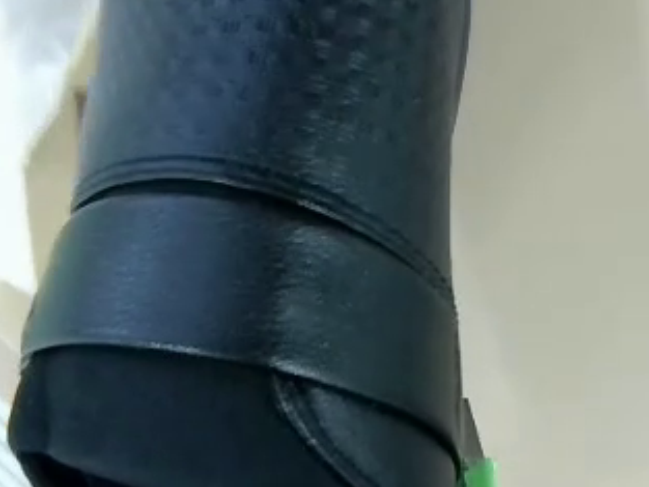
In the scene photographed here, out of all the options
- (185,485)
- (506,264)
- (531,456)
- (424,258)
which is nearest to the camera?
(185,485)

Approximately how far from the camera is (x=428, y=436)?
0.101 m

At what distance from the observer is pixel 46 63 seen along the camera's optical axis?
0.247 meters

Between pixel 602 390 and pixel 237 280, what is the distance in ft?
0.972

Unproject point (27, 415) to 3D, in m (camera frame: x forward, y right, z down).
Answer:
(0.094, -0.040, 0.022)

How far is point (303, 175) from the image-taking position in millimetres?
99

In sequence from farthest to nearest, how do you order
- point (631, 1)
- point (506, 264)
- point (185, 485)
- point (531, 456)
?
point (531, 456) → point (506, 264) → point (631, 1) → point (185, 485)

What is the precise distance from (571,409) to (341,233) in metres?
0.291

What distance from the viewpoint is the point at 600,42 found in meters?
0.293

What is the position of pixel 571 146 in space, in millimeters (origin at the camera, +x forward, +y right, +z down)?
(312, 106, -43)

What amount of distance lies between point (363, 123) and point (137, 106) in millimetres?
33

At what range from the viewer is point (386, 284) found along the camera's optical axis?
10.1 cm

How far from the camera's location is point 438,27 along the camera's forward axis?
115 millimetres

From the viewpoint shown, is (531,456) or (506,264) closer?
(506,264)

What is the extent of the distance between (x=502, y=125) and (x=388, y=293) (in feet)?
0.776

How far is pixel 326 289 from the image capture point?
0.096 metres

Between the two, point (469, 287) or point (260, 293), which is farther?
point (469, 287)

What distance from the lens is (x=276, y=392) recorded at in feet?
0.293

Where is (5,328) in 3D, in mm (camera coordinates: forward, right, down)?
(417, -189, 48)

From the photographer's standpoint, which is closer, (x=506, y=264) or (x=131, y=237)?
(x=131, y=237)

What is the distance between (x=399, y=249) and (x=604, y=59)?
0.232 m

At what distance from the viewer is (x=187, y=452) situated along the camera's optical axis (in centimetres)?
8.6

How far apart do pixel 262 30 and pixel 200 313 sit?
4.1 cm
